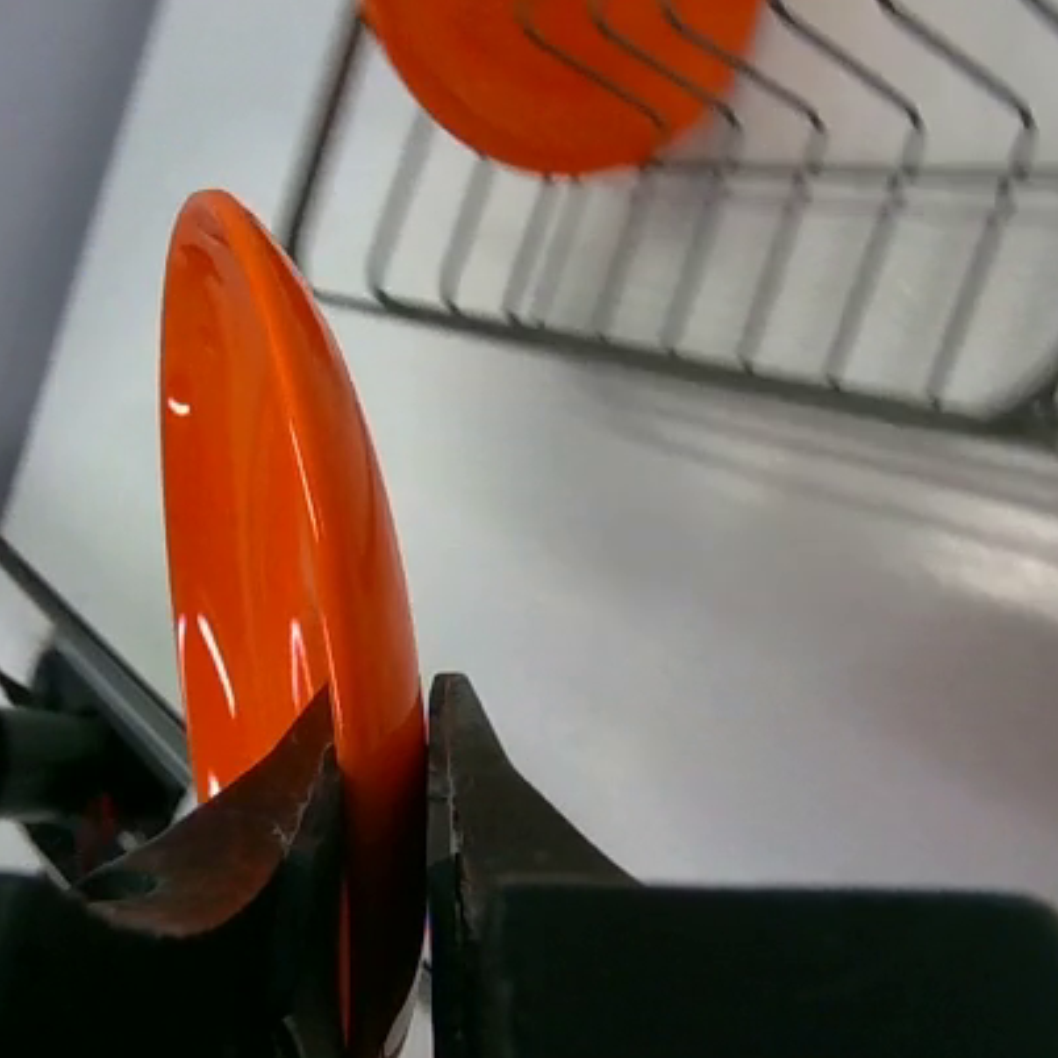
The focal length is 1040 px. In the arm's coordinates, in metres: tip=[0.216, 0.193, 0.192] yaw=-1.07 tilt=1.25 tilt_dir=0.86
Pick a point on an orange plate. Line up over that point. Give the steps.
Orange plate: at (451, 3)
Going straight down, the gripper lands at: (934, 744)
Gap right in the image ≈ -0.082 m
Gap up in the image ≈ 0.224 m
Image right, in the arm's axes = (cos(yaw), sin(yaw)) = (cos(-1.07), sin(-1.07)) = (0.480, -0.877)
Image up, in the arm's axes = (-sin(yaw), cos(yaw)) = (0.877, 0.480)
Move = gap right × image right + gap up × image up = -0.082 × (0.480, -0.877) + 0.224 × (0.877, 0.480) = (0.157, 0.179) m
New position = tip + move = (0.216, 0.193) + (0.157, 0.179) = (0.373, 0.372) m
Length of the move = √(0.157² + 0.179²) = 0.238 m
Lined up already (within 0.02 m)? 0.238 ≥ 0.02, so no
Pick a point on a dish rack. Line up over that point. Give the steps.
Dish rack: at (919, 227)
Going straight down, the gripper lands at: (934, 744)
Gap right in the image ≈ 0.012 m
Gap up in the image ≈ 0.149 m
Image right, in the arm's axes = (cos(yaw), sin(yaw)) = (cos(-1.07), sin(-1.07)) = (0.480, -0.877)
Image up, in the arm's axes = (-sin(yaw), cos(yaw)) = (0.877, 0.480)
Move = gap right × image right + gap up × image up = 0.012 × (0.480, -0.877) + 0.149 × (0.877, 0.480) = (0.136, 0.061) m
New position = tip + move = (0.216, 0.193) + (0.136, 0.061) = (0.352, 0.254) m
Length of the move = √(0.136² + 0.061²) = 0.149 m
Lined up already (within 0.02 m)? 0.149 ≥ 0.02, so no
